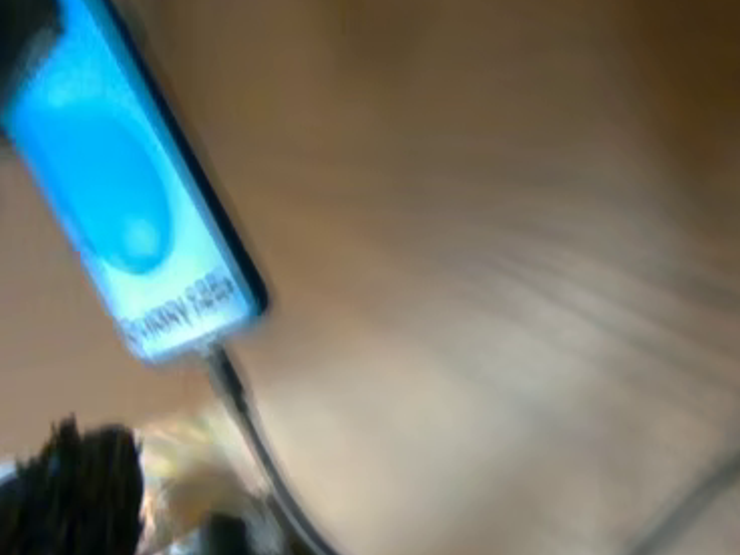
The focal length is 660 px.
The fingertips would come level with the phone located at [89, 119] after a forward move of 10.2 cm.
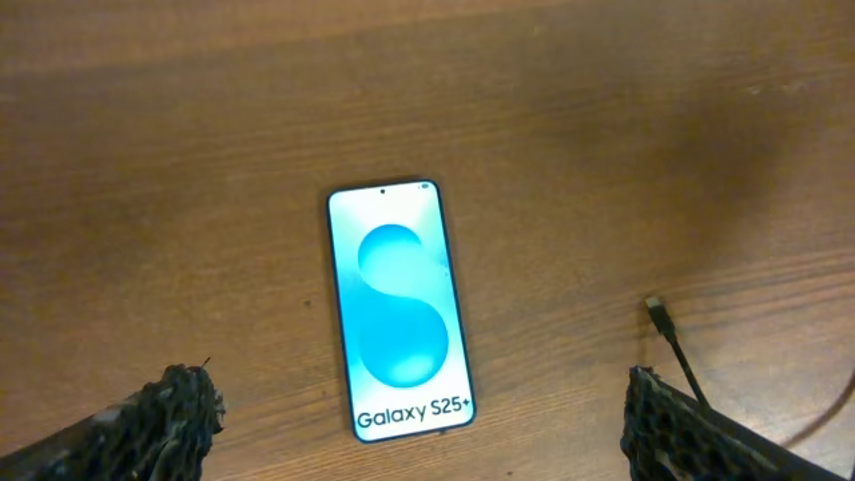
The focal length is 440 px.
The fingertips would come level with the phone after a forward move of 15.6 cm.
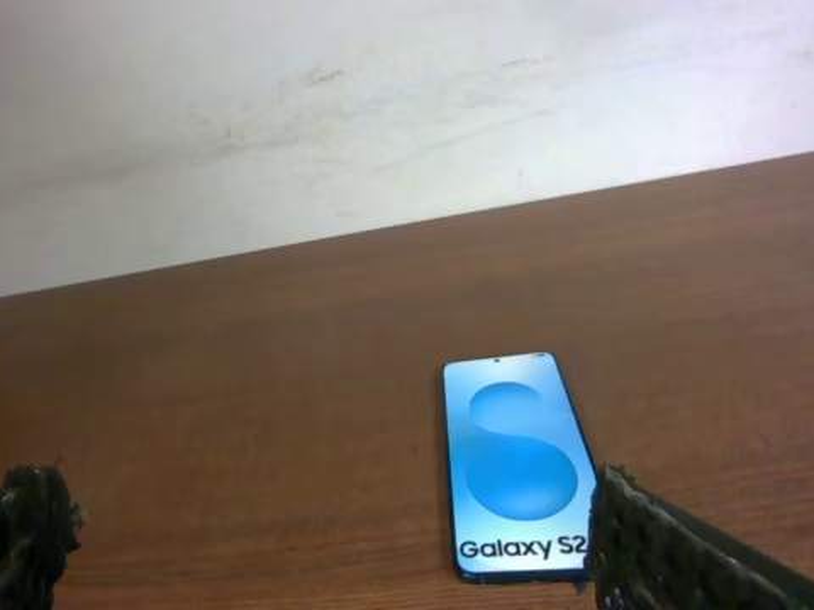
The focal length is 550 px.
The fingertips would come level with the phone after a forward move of 15.3 cm.
